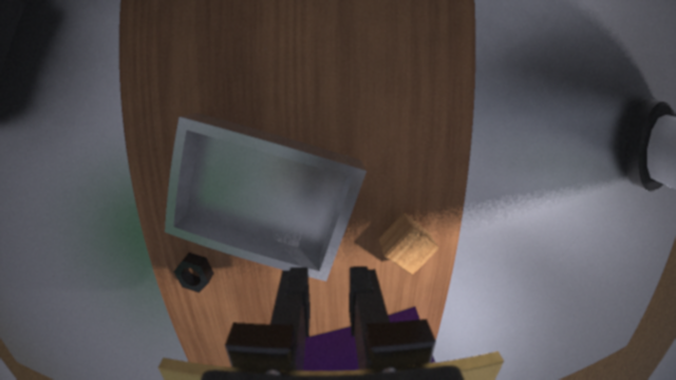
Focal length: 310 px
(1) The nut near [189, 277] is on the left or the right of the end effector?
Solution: Aligning the TCP with the nut near [189, 277] requires a shift to the left.
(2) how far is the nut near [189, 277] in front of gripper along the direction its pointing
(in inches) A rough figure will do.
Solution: Along the gripper's pointing direction, the nut near [189, 277] lies ahead of the fingertips by 3 in.
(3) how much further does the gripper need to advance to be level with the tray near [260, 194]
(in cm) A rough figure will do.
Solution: To be level with the tray near [260, 194], the gripper must still advance 7 cm.
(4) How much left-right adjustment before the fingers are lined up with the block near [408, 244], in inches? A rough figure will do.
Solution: To line the gripper up with the block near [408, 244], it needs to move 2 in to the right.
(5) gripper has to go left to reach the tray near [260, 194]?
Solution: yes
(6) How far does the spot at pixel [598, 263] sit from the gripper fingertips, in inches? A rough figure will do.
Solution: The spot at pixel [598, 263] lies roughly 12 in from the fingertips.
